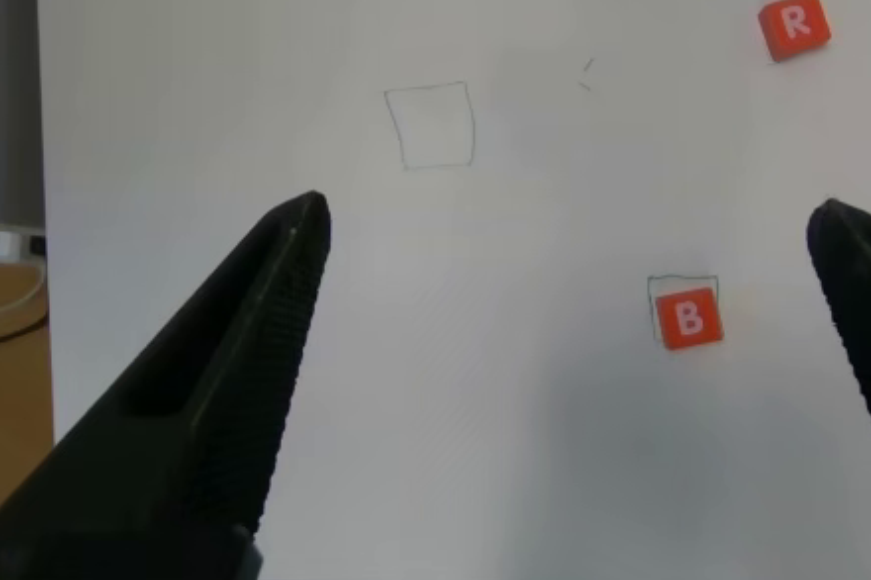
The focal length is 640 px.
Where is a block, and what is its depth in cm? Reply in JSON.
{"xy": [792, 16], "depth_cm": 35.3}
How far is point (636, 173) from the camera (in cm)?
37.0
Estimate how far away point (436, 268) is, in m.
0.372
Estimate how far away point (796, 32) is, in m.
0.353
